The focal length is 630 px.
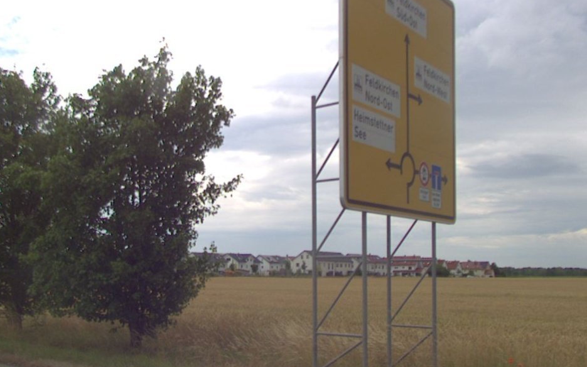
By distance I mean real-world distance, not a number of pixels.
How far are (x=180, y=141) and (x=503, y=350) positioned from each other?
22.1ft

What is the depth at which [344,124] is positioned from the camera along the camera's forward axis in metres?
7.83

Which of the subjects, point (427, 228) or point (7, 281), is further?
point (7, 281)

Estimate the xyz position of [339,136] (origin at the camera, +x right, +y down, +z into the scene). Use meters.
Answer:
(0.54, -0.53, 7.76)

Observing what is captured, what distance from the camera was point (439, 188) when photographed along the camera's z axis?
393 inches

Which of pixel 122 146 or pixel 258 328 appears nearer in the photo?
pixel 122 146

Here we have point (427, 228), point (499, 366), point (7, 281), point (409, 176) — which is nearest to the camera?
point (409, 176)

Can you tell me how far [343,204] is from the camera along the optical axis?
328 inches

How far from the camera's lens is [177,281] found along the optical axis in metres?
11.4

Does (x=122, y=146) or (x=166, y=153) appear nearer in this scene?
(x=166, y=153)

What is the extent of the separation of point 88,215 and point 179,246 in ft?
5.72

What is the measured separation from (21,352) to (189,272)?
3.31m

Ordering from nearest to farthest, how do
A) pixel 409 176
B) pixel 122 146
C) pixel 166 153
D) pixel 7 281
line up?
pixel 409 176 < pixel 166 153 < pixel 122 146 < pixel 7 281

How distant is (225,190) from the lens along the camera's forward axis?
12.8 m

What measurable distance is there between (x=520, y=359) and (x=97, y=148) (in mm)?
8492

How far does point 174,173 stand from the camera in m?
11.6

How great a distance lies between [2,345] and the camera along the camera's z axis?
35.3ft

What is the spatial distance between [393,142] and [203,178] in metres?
5.85

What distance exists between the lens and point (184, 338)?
1518 centimetres

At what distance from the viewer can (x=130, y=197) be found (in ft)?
38.4

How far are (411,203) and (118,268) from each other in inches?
197

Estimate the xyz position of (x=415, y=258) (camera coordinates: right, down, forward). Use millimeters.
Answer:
(1887, 1151, 10045)

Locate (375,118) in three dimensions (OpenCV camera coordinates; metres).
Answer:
(1.04, -0.80, 8.45)
